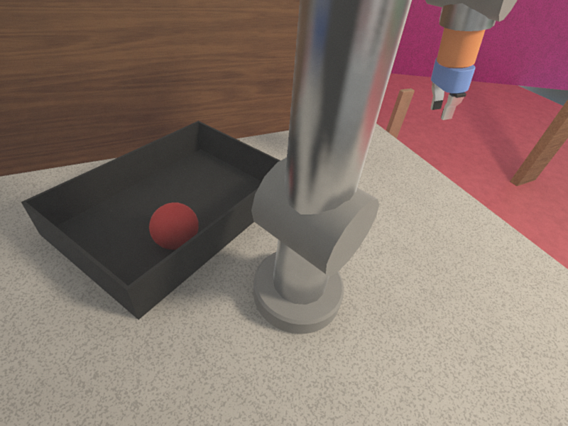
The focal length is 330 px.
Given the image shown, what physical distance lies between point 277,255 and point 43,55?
2.725 ft

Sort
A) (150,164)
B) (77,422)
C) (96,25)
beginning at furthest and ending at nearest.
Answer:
(96,25) → (150,164) → (77,422)

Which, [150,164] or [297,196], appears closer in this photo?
[297,196]

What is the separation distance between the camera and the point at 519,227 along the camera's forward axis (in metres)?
2.097

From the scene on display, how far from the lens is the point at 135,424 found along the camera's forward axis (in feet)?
1.264

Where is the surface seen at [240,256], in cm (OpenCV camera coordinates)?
(-7.7, 7.7, 58.2)

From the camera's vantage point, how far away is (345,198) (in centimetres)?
35.3

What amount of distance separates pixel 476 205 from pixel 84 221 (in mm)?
817

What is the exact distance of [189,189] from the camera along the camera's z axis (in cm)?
69.6

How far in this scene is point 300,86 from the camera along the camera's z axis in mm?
278

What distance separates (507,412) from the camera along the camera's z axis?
17.17 inches

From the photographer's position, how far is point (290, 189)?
36.1 cm

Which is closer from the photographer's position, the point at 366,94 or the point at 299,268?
the point at 366,94

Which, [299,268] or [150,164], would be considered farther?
[150,164]

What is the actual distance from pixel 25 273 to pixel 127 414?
0.287m

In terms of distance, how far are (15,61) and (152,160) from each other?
1.557 feet

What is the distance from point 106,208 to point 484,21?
71.2 cm

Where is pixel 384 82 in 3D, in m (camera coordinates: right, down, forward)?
(0.083, -0.108, 0.274)

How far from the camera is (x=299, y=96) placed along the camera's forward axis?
0.935ft

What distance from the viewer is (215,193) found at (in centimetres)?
69.4

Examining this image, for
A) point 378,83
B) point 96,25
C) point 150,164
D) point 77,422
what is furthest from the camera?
point 96,25

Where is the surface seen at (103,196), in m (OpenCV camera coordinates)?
(-0.348, -0.032, 0.638)

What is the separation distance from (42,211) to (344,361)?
0.538 metres
